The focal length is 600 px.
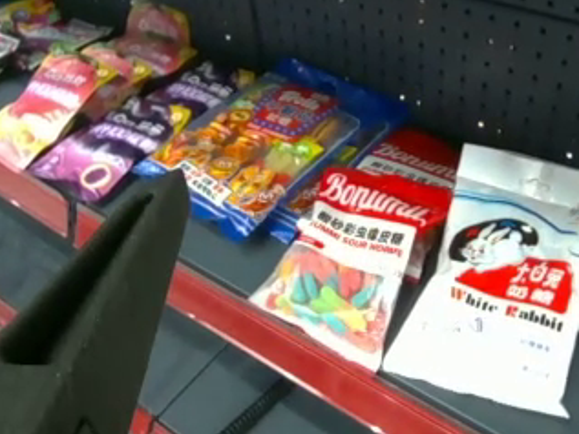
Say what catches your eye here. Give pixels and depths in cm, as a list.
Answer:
- candy bags (335,256): 52.2 cm

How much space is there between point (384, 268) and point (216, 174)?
0.660 ft

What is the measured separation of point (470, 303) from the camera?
0.462m

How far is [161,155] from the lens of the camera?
0.633 meters

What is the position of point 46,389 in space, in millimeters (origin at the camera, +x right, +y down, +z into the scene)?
(-30, 21, 80)

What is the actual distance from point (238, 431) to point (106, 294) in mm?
818

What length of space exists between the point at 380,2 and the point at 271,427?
586 millimetres

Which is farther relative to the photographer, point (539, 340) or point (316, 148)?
point (316, 148)

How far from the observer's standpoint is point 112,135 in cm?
69.5

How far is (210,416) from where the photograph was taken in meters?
0.885

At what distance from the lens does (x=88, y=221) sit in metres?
0.637

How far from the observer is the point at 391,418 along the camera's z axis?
0.463 m

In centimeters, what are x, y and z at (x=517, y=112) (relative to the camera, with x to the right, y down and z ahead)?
(23.0, -10.5, 58.0)

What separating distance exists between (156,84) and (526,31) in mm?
465

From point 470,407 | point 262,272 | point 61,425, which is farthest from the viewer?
point 262,272

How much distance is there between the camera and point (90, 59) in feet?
2.528

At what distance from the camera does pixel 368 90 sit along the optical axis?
684 mm
